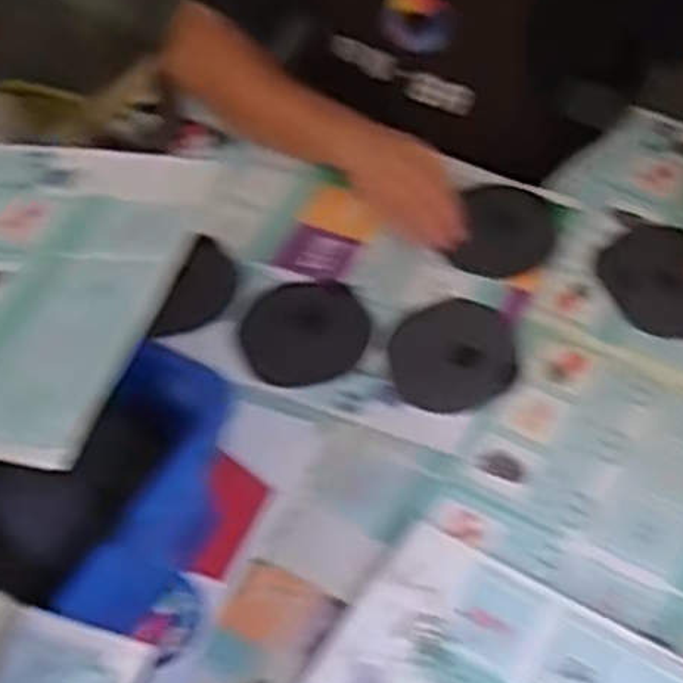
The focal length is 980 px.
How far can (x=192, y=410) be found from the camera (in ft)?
2.733

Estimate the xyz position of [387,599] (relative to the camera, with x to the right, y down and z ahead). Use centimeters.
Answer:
(4.0, 22.7, 85.2)

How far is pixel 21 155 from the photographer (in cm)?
101.0

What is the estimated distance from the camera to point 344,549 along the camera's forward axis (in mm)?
885

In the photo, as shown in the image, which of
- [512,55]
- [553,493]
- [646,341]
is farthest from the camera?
[512,55]

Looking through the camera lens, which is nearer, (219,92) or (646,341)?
(646,341)

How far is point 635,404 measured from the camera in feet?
3.159

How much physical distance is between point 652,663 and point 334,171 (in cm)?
70.1

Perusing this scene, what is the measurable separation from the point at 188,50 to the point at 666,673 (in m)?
0.979

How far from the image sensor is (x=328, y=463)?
37.49 inches

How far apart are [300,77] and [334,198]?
23.1 centimetres

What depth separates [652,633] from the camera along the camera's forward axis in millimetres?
834

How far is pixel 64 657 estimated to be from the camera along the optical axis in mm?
657

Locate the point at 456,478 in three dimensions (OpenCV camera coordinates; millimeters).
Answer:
(111, 132, 935)

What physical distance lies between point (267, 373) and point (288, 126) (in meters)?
0.457

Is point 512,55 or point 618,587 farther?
point 512,55

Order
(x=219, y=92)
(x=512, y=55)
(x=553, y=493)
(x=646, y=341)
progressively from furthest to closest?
(x=219, y=92)
(x=512, y=55)
(x=646, y=341)
(x=553, y=493)

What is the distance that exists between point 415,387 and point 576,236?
11.06 inches

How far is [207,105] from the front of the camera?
4.531 ft

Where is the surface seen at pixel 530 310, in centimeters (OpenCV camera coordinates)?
(20.8, -3.4, 107.2)

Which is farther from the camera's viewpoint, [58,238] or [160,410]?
[58,238]

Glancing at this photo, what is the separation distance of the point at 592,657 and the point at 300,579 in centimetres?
26.7

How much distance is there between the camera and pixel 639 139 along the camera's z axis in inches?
48.60
